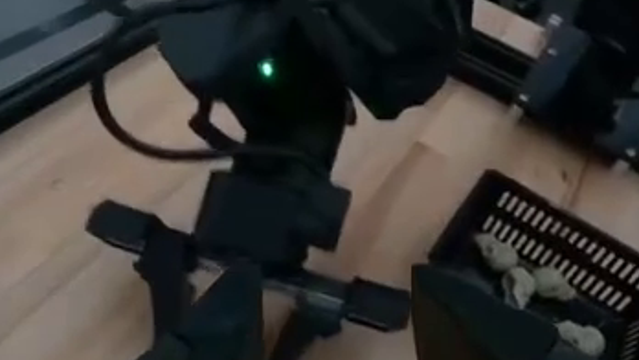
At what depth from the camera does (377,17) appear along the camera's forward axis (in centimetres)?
33.7

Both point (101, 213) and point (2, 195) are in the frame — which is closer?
point (101, 213)

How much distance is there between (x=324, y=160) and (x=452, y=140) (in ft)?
0.80

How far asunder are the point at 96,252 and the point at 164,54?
0.16 meters

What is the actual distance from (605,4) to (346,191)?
1.059 feet

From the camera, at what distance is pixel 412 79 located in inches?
13.27

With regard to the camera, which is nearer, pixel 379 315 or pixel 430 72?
pixel 379 315

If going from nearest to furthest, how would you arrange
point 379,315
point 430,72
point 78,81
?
1. point 379,315
2. point 430,72
3. point 78,81

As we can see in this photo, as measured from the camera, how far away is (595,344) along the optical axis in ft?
1.30

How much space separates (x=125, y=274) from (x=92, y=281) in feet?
0.07

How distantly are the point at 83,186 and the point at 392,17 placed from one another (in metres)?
0.25

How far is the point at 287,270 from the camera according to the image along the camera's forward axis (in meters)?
0.32

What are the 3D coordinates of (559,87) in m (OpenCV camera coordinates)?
(0.229, -0.089, 0.572)

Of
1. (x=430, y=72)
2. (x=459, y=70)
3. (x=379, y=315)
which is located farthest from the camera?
(x=459, y=70)

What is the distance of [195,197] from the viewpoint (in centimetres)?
43.9

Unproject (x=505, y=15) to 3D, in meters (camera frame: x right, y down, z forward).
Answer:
(0.227, -0.200, 0.729)

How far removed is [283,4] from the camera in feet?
0.94

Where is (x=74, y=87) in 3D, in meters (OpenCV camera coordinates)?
(-0.203, -0.077, 0.489)

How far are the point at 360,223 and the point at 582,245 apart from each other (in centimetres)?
16.6

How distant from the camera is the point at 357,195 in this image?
0.48 m

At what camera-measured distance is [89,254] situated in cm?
38.6

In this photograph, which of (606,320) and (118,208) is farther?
(606,320)

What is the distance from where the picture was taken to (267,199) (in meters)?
0.29
